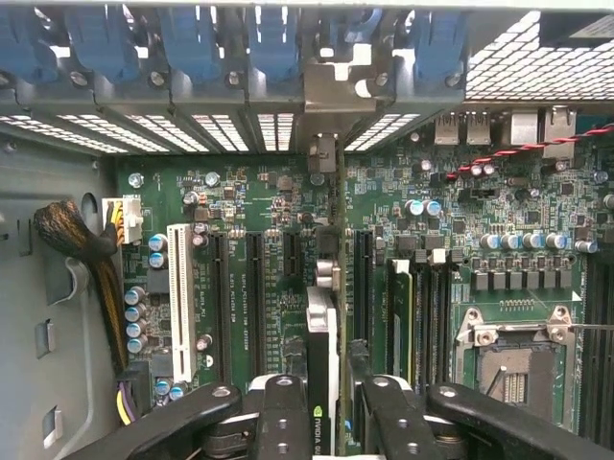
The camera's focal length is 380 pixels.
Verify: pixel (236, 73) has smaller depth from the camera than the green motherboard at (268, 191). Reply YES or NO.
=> YES
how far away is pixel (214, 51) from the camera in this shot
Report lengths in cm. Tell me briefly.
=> The z-distance from the camera to pixel (214, 51) is 9.2 cm.
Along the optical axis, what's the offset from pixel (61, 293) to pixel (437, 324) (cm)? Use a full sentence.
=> Subtracting the depth of pixel (61, 293) from that of pixel (437, 324) gives 5.7 cm.
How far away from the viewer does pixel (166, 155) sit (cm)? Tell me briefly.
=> The photo places pixel (166, 155) at a depth of 20.7 cm.
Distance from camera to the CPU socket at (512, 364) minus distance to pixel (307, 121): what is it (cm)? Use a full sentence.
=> The distance from the camera to the CPU socket at (512, 364) exceeds that to pixel (307, 121) by 10.5 cm.
